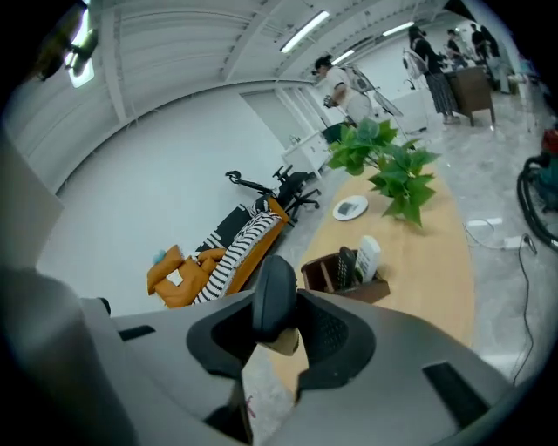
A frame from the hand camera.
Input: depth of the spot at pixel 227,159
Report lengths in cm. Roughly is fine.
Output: 182 cm
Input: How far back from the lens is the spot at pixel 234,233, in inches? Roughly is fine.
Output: 66 in
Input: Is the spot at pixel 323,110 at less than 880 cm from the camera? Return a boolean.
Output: True
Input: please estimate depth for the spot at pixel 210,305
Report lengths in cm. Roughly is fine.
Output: 7 cm
